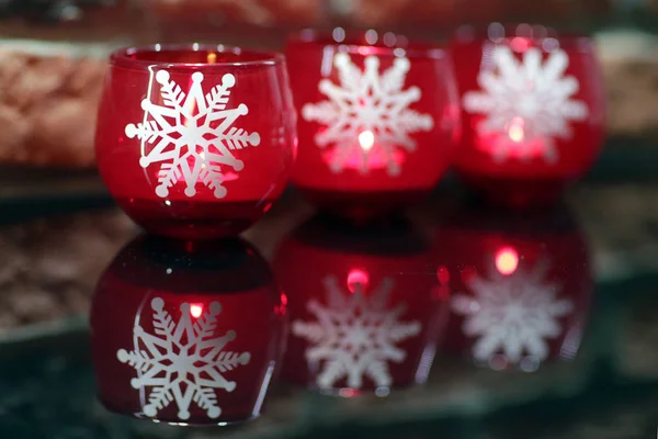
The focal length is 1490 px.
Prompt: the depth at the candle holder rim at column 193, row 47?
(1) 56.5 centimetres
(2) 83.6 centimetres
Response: 1

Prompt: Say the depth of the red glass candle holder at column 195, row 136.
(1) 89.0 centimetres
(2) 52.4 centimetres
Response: 2

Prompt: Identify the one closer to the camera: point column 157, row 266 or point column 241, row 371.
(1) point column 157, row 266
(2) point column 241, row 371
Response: 2

